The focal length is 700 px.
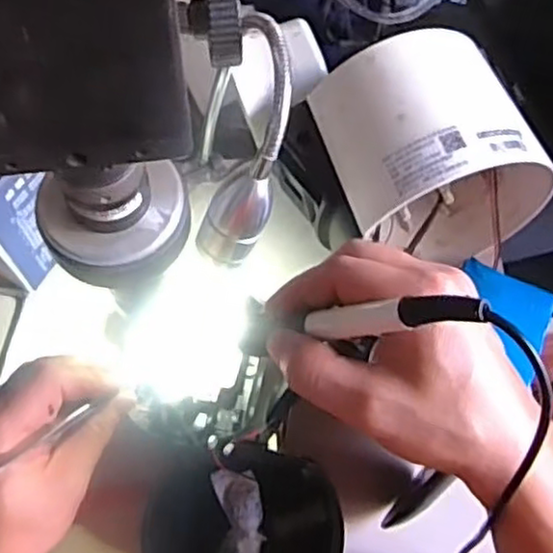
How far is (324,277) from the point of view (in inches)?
12.48

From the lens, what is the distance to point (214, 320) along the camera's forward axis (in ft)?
1.697

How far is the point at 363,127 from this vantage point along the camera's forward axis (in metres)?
0.410

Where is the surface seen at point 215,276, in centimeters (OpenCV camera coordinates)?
(-4.5, 0.0, 52.1)

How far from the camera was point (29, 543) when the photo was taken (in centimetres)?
35.6

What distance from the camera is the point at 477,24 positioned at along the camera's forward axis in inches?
40.99

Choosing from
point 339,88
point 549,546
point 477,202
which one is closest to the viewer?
point 549,546

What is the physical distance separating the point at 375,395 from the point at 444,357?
32mm

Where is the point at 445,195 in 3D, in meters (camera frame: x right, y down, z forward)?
(0.114, -0.054, 0.475)

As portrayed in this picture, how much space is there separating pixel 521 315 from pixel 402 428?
8.74 inches

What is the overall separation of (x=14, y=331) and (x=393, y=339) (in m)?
0.286

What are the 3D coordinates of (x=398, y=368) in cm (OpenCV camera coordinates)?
(5.1, 3.9, 29.3)

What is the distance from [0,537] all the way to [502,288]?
344mm

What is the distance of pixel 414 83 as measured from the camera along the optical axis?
40.3 centimetres

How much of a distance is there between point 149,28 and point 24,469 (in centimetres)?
26.6

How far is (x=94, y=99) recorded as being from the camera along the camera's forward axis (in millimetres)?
177

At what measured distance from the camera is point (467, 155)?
382mm

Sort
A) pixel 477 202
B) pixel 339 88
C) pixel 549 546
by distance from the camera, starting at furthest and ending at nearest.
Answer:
pixel 477 202 > pixel 339 88 > pixel 549 546

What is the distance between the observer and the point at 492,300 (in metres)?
0.479

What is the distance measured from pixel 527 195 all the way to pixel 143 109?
347mm

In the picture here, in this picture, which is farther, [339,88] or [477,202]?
[477,202]

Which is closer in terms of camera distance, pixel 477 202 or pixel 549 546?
pixel 549 546
